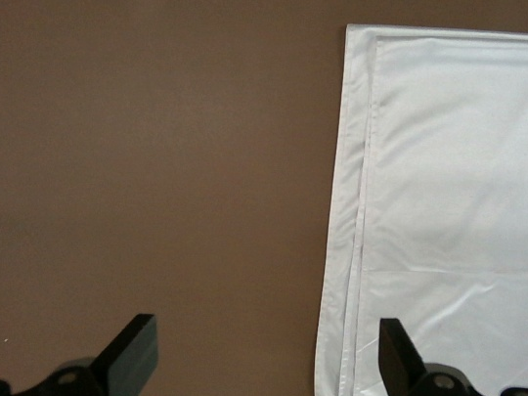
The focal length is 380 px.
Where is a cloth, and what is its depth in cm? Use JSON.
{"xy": [466, 222], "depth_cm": 58.6}
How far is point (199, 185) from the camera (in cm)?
59.1
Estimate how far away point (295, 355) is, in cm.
62.2
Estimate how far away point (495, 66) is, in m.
0.556
